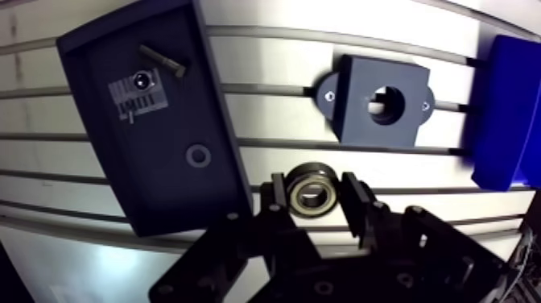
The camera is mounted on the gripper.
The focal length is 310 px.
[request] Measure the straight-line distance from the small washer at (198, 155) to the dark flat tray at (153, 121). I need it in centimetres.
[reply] As the crow flies, the small washer at (198, 155) to the dark flat tray at (153, 121) is 5.3 centimetres.
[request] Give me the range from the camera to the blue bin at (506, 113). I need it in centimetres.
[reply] The camera sees the blue bin at (506, 113) at a depth of 22.9 centimetres.
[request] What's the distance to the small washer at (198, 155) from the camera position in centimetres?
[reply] The distance from the camera to the small washer at (198, 155) is 28.2 centimetres.
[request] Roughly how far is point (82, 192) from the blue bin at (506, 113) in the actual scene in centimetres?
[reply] As the crow flies, point (82, 192) to the blue bin at (506, 113) is 45.8 centimetres.
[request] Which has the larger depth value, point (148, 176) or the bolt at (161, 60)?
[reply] Checking point (148, 176) against the bolt at (161, 60), the farther from the camera turns out to be point (148, 176).
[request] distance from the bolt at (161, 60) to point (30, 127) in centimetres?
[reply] Point (30, 127) lies at a distance from the bolt at (161, 60) of about 18.3 centimetres.
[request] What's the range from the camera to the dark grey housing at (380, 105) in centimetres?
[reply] Relative to the camera, the dark grey housing at (380, 105) sits at a depth of 26.7 centimetres.
